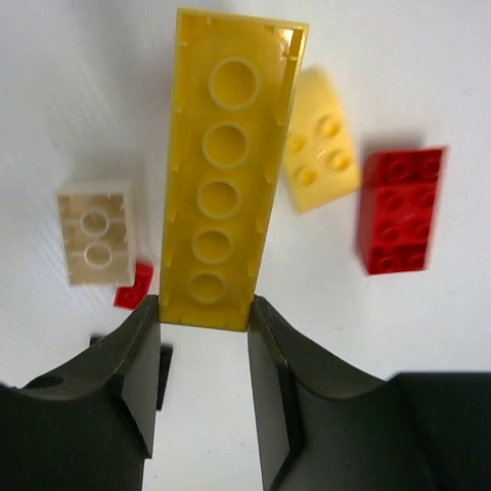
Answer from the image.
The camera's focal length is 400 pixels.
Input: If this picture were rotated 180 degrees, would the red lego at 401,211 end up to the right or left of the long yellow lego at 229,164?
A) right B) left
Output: B
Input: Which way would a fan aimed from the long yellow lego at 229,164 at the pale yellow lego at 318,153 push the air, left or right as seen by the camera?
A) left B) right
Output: B
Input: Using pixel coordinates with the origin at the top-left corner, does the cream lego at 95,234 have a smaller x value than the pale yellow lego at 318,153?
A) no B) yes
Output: B
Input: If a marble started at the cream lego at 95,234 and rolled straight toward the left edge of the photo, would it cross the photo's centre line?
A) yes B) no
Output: B
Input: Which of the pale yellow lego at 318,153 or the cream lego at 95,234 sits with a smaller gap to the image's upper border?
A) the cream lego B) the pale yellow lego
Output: B
